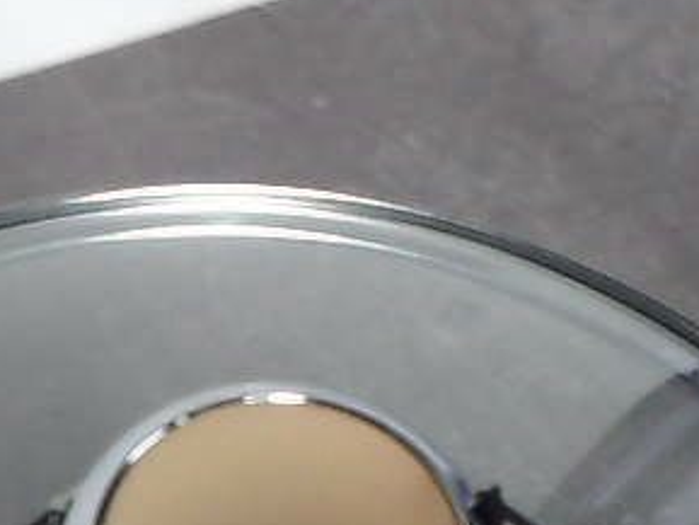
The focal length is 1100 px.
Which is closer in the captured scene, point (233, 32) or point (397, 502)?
point (397, 502)

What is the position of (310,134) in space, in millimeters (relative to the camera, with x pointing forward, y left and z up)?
(724, 26, 84)

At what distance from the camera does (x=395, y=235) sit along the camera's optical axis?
0.669 ft

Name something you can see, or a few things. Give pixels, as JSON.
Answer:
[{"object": "lid", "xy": [214, 359]}]

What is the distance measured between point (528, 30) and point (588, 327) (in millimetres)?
656

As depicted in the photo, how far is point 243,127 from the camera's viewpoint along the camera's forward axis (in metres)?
0.73

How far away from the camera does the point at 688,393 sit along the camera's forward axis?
18.7 cm

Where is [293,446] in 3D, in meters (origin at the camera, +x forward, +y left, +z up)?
(0.107, 0.005, -0.018)

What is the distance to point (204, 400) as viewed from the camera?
111mm

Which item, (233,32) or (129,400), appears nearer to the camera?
(129,400)

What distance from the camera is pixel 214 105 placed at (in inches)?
29.36

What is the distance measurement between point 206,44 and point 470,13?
198mm

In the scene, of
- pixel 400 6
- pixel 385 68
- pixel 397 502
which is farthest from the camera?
pixel 400 6

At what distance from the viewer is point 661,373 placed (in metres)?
0.19

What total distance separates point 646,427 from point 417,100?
1.927 ft

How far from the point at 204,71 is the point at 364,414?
690mm

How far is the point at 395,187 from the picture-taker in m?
0.69

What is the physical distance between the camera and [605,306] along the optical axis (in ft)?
0.65
